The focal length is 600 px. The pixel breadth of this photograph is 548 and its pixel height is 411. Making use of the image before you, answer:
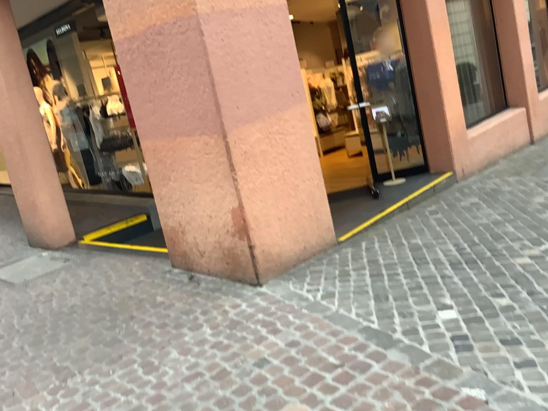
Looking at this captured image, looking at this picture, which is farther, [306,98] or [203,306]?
[306,98]

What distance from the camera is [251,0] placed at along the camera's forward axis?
4.12m

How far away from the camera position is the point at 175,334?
139 inches

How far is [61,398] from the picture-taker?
10.0 ft

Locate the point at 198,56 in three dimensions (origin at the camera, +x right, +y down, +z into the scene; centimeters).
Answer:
(-49, -96, 381)

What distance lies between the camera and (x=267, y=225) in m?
4.14

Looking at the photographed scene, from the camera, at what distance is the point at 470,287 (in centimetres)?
349

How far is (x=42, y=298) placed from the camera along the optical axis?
4582mm

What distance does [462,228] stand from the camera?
4733mm

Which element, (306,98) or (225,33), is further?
(306,98)

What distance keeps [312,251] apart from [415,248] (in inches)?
29.8

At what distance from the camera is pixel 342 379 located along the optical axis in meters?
2.70

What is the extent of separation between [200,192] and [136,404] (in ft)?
5.51

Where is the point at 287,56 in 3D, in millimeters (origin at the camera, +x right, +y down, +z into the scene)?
(98, -1104, 4390)

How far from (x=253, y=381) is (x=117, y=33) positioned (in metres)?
2.75

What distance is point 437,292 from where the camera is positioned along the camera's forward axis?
3477 mm

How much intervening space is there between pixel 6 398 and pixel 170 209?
1784 mm

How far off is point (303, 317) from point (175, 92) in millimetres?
1749

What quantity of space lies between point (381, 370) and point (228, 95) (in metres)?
2.07

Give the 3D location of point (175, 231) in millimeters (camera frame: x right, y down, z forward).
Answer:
(-742, 197, 4534)
